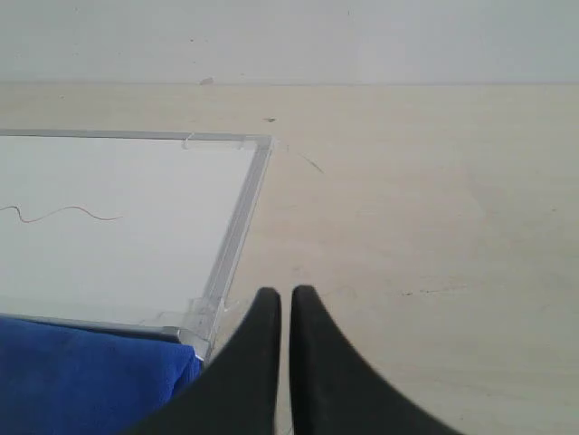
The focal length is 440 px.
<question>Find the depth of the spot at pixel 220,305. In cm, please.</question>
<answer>33.4</answer>
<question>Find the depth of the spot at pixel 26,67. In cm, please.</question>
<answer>71.4</answer>
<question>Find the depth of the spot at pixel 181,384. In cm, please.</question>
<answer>25.8</answer>
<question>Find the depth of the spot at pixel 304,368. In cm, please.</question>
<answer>8.2</answer>
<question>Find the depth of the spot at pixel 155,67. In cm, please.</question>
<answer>68.7</answer>
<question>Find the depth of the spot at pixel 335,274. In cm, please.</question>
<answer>35.6</answer>
